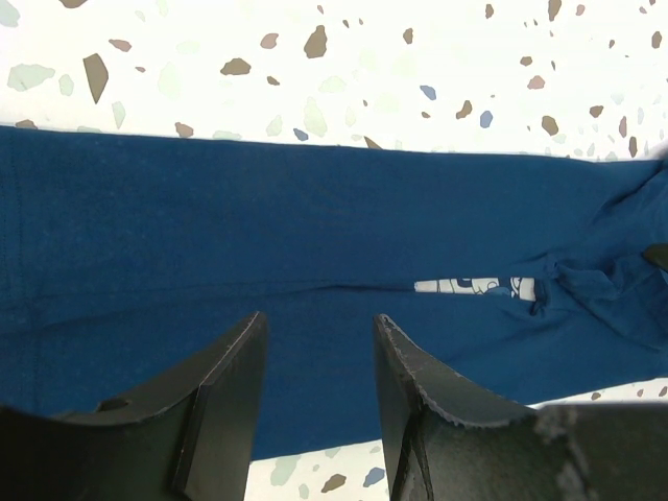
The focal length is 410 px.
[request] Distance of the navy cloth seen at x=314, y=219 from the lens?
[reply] 0.269 meters
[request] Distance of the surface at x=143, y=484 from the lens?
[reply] 0.056 meters
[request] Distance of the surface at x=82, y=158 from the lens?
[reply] 0.218 meters
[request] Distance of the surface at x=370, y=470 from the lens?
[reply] 0.299 meters
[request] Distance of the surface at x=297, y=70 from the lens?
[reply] 0.268 meters
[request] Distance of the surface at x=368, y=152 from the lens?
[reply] 0.285 meters
